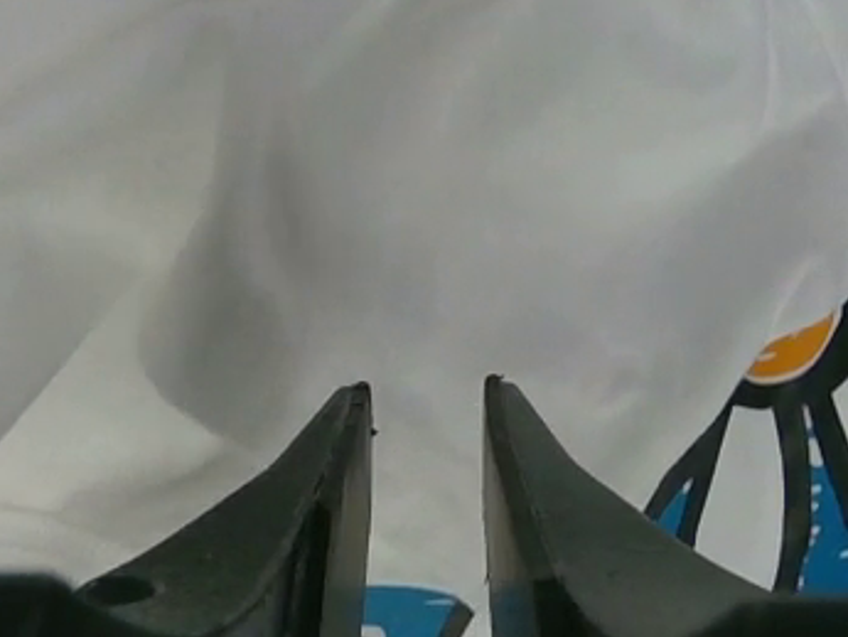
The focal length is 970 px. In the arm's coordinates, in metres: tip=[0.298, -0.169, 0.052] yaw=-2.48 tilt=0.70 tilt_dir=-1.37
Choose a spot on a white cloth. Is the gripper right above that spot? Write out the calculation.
White cloth: pixel (133, 77)
Going straight down, the gripper lands at: (350, 335)
Error right in the picture ~ -0.037 m
Error up in the picture ~ 0.050 m
Picture right, in the arm's axes = (cos(yaw), sin(yaw)) = (cos(-2.48), sin(-2.48)) = (-0.789, -0.614)
Picture up, in the arm's axes = (-sin(yaw), cos(yaw)) = (0.614, -0.789)
Move = error right * picture right + error up * picture up = -0.037 * (-0.789, -0.614) + 0.050 * (0.614, -0.789) = (0.060, -0.017) m
Target = tip + move = (0.298, -0.169) + (0.060, -0.017) = (0.358, -0.186) m
Distance to move = sqrt(0.060**2 + (-0.017)**2) = 0.062 m
Lined up (within 0.02 m)? 0.062 >= 0.02, so no
